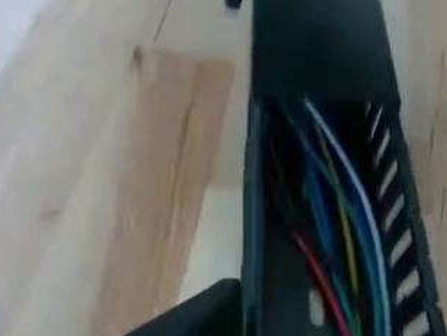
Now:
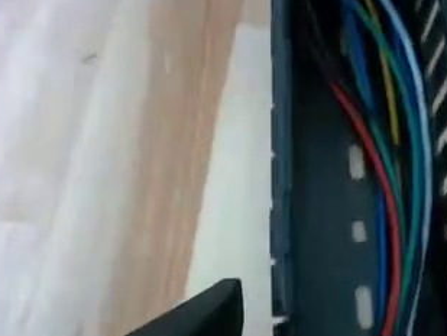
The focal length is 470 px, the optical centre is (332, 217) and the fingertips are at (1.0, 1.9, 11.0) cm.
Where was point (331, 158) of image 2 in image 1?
[293, 306]
